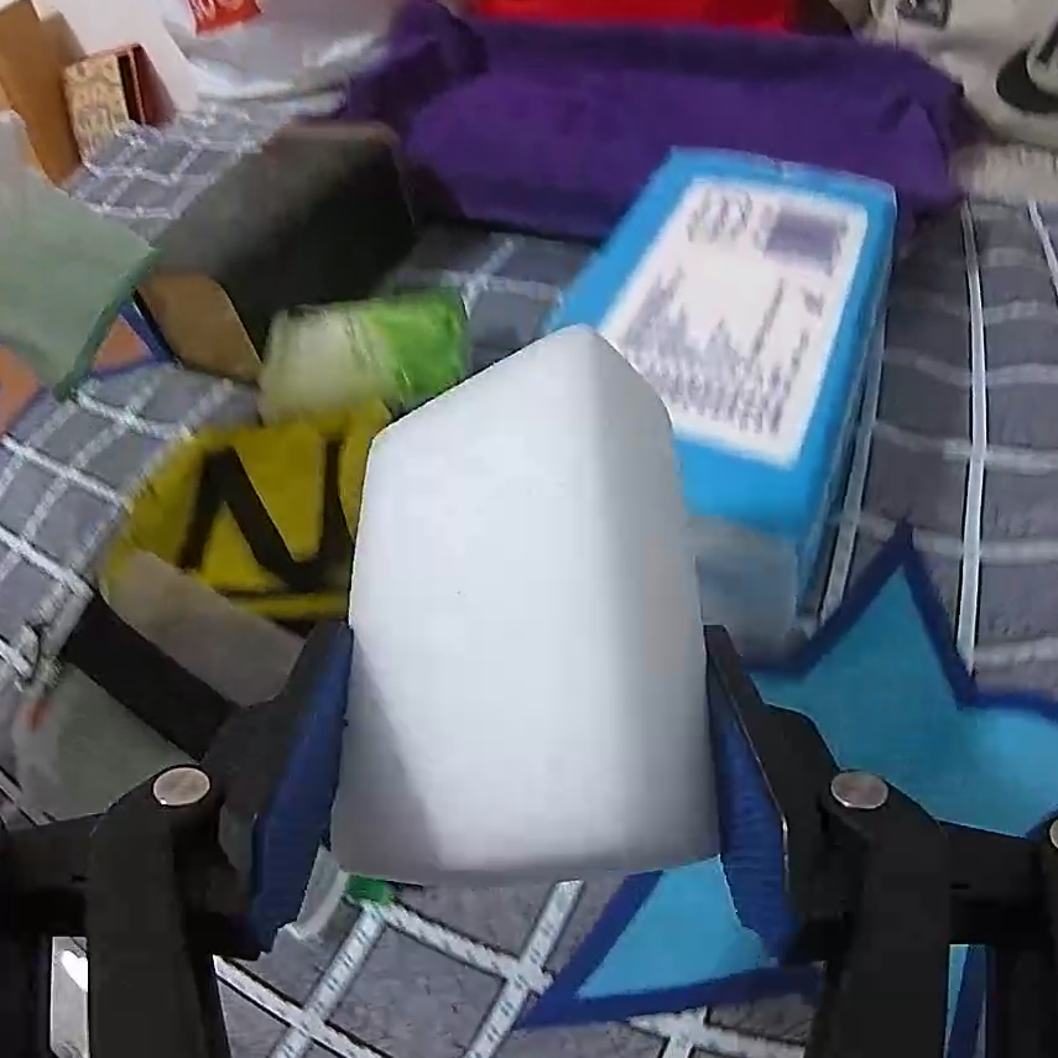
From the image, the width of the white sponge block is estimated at 5 centimetres.
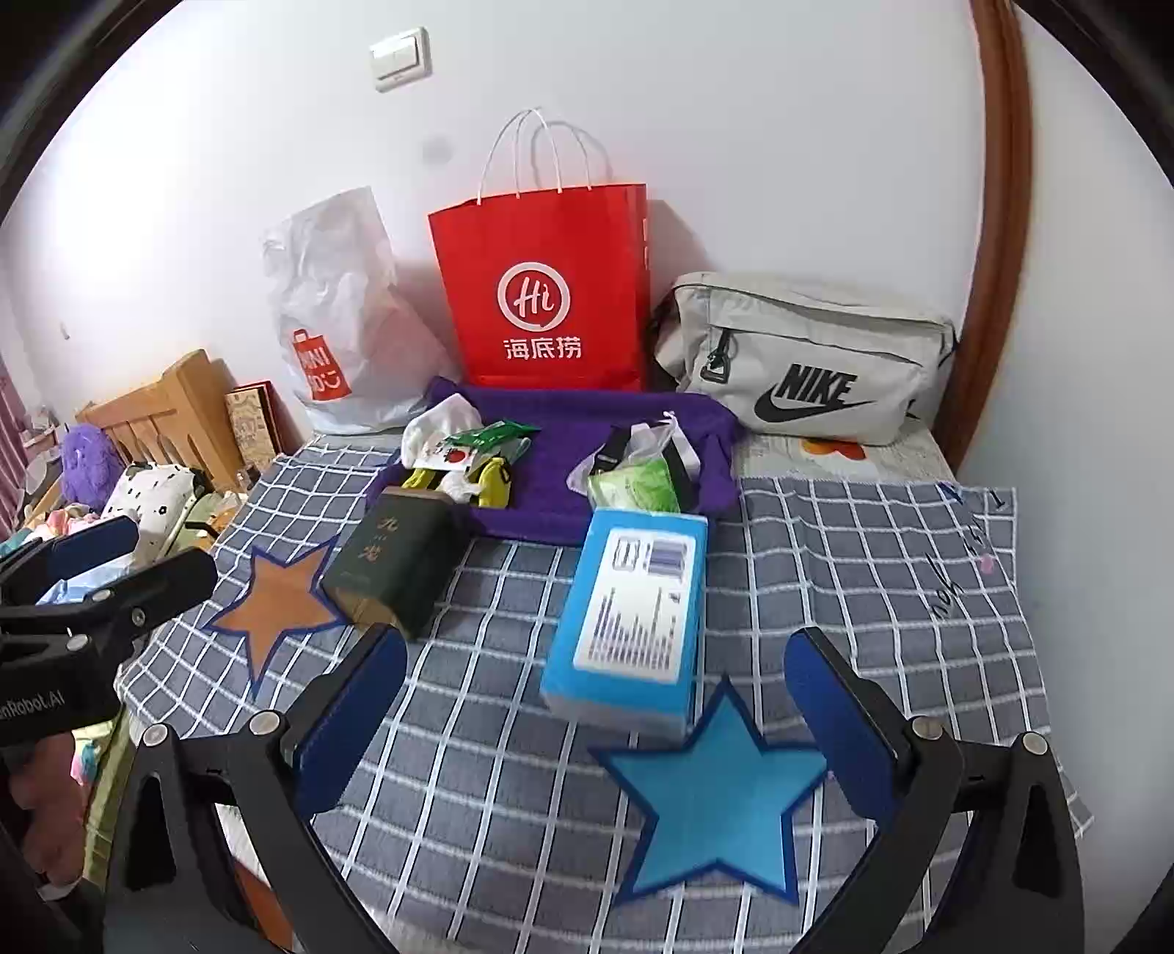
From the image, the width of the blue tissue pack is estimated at 9 centimetres.
